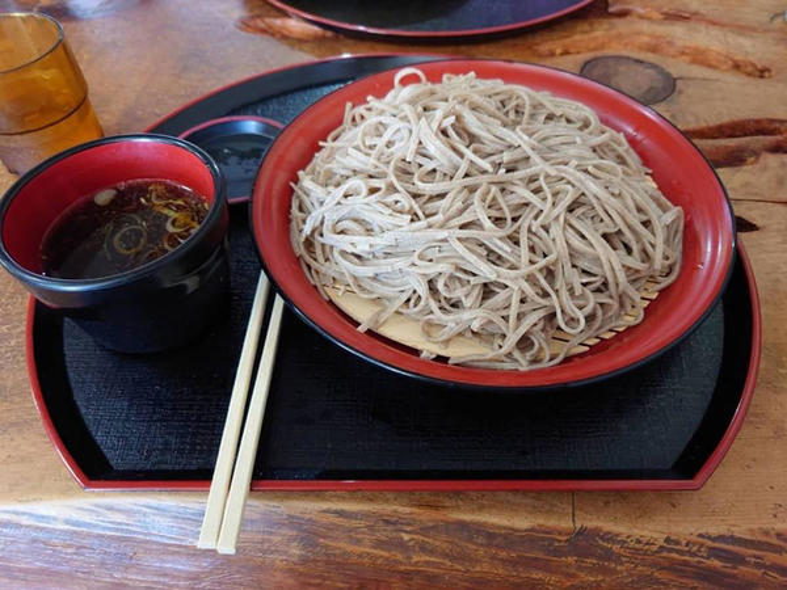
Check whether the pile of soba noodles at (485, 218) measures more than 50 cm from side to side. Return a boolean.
false
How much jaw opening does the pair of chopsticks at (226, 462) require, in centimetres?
1.5
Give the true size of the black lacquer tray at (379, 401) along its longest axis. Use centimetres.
37.4
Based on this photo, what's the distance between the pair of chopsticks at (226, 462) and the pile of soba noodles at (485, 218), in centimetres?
18.9
